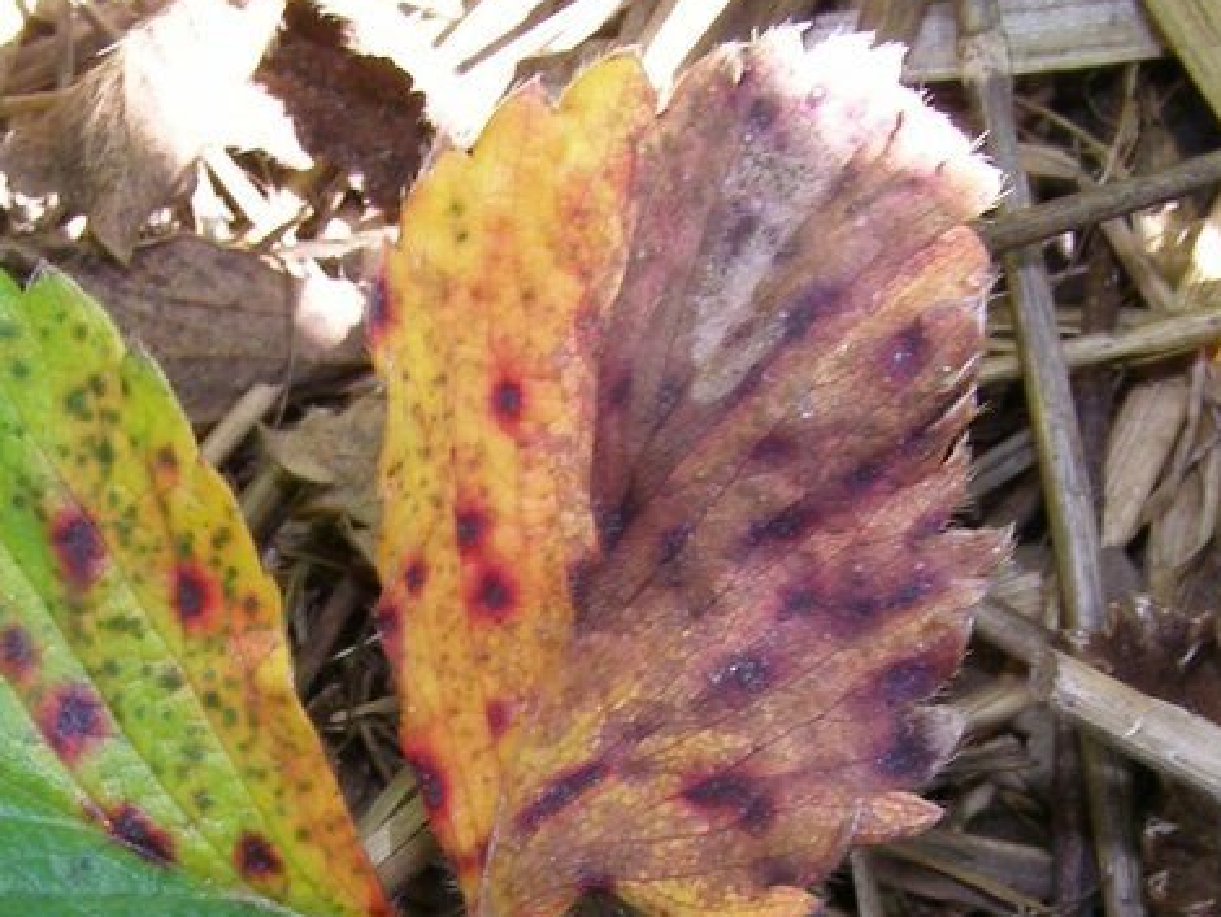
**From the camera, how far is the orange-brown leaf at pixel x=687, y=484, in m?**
0.170 m.

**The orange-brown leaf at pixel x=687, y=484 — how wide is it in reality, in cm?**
3.1 cm.

